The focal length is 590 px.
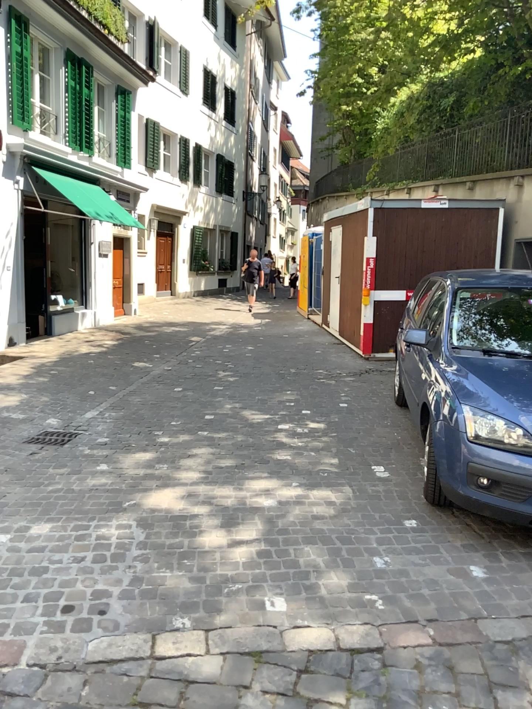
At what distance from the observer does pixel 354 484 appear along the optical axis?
4.05 metres

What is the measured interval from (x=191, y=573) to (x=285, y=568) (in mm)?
468

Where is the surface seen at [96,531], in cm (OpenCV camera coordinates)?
(-95, 100, 329)

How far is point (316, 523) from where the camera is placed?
11.3ft

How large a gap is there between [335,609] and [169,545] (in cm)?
98

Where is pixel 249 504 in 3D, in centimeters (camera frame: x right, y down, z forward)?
(-11, 95, 369)

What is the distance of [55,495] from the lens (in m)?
3.79

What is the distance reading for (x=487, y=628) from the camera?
2.53 m

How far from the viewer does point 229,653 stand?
232 cm

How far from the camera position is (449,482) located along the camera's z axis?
10.8ft

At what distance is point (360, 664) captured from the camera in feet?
7.48

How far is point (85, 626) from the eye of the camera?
8.08 ft

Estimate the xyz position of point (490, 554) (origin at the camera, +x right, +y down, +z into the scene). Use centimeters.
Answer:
(119, 107, 314)

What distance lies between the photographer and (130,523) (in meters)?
3.40

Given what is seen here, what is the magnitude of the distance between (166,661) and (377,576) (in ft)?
3.72
